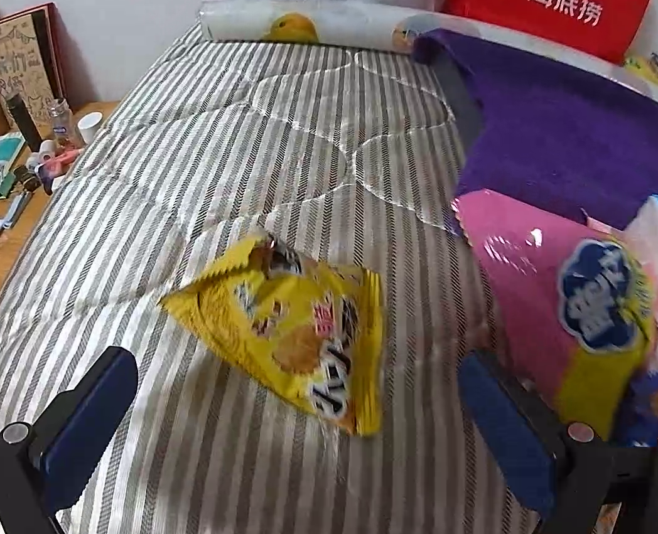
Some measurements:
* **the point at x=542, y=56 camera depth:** 0.281 m
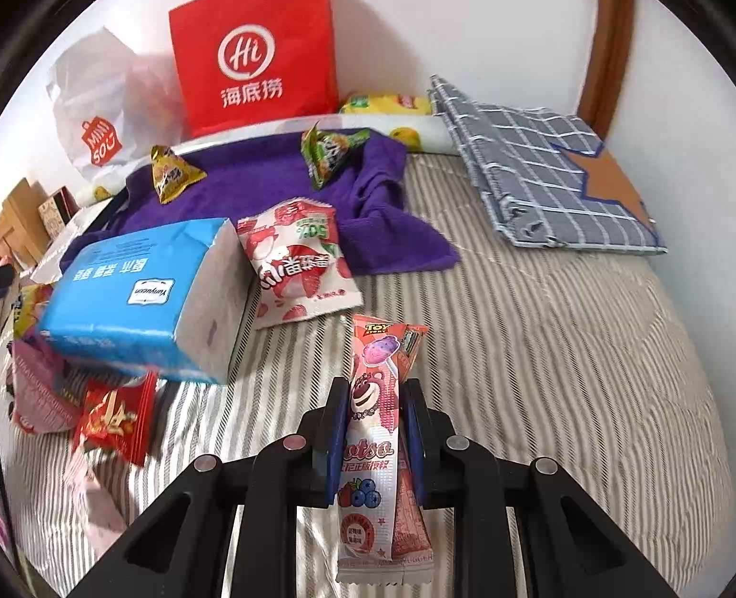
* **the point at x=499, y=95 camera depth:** 0.385 m
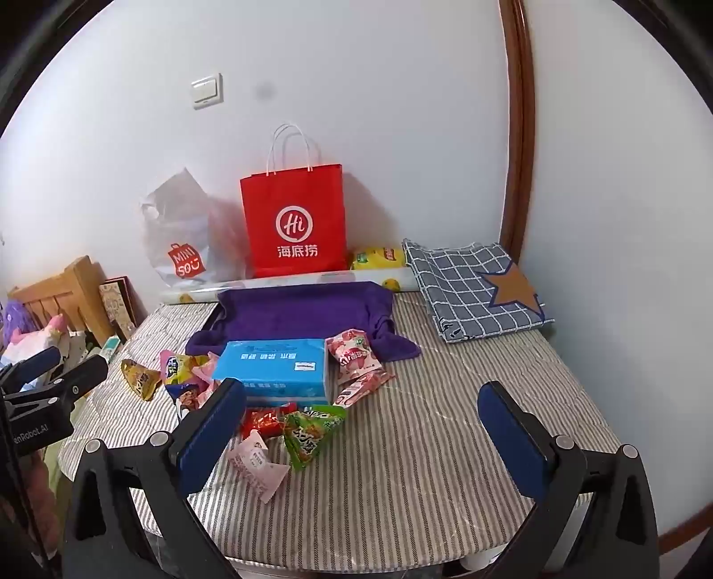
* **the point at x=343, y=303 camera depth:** 0.556 m
